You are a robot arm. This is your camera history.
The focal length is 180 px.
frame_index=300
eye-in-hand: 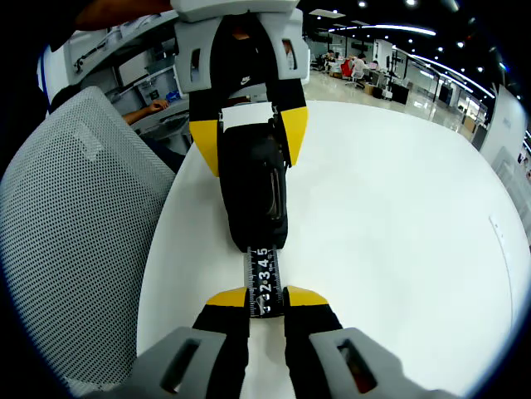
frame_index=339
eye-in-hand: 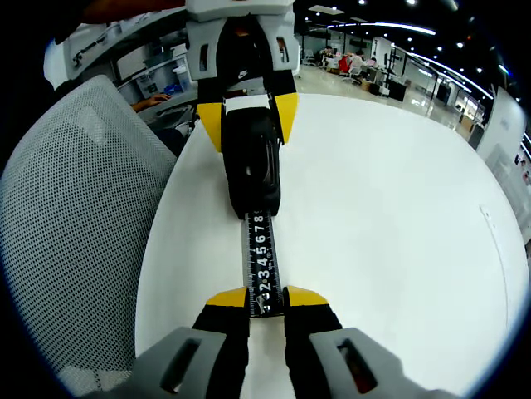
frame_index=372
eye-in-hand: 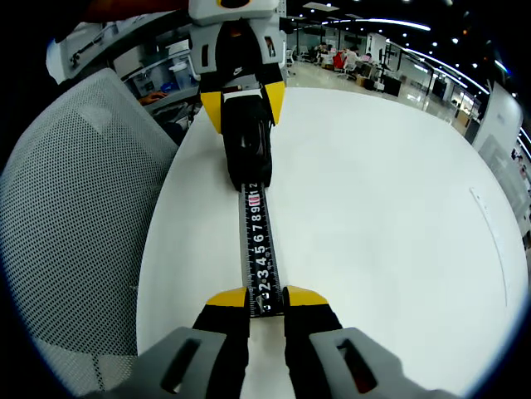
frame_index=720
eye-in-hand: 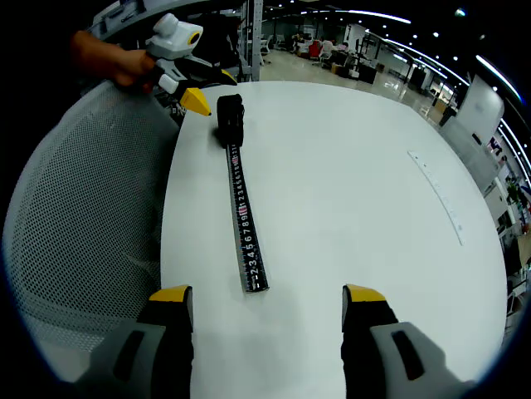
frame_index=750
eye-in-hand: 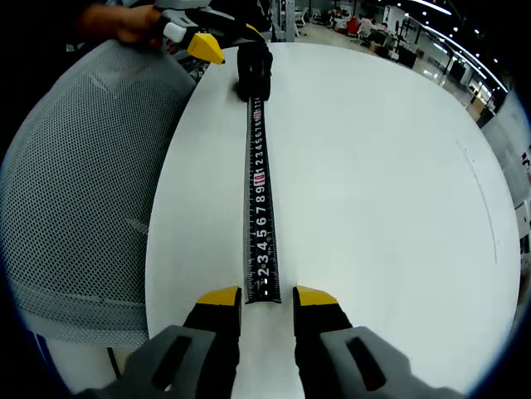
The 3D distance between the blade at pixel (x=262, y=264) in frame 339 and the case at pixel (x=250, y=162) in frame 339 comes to 8 cm.
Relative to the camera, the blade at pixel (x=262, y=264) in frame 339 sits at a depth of 13 cm.
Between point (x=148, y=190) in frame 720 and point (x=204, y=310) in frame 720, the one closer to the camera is point (x=204, y=310) in frame 720.
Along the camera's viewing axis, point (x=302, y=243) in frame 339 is 15 cm out.
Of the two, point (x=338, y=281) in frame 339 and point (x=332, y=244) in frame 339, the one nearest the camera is point (x=338, y=281) in frame 339.
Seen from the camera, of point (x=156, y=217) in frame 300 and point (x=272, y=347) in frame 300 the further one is point (x=156, y=217) in frame 300.
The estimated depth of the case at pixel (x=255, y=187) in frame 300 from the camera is 11 cm.
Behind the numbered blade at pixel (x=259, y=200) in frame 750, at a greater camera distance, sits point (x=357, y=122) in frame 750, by 5 cm.
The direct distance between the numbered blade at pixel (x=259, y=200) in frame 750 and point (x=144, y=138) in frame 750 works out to 20 cm.
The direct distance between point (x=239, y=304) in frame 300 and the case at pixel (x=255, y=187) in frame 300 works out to 7 cm.
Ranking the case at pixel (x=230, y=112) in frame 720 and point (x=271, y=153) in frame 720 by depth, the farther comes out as point (x=271, y=153) in frame 720.
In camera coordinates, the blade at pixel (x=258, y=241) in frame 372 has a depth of 14 cm.
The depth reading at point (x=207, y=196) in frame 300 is 20 cm.
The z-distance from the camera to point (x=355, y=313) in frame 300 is 11 cm.
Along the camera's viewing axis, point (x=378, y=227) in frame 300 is 15 cm out.
